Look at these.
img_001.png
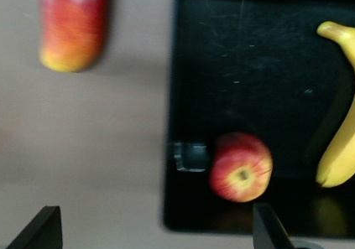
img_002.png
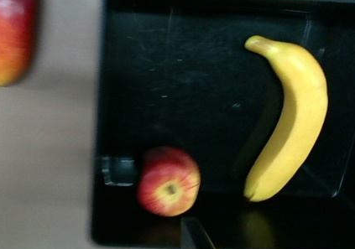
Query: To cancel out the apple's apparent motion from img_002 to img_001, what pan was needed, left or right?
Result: right
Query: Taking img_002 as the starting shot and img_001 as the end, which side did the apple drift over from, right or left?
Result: left
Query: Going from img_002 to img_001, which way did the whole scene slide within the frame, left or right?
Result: right
